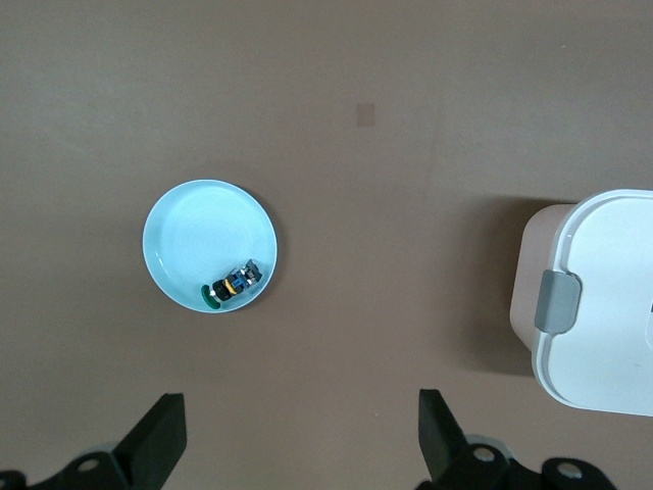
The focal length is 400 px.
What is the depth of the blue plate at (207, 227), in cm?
54.0
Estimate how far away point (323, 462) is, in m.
0.609
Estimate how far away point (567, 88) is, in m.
0.503
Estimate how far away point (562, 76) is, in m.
0.501
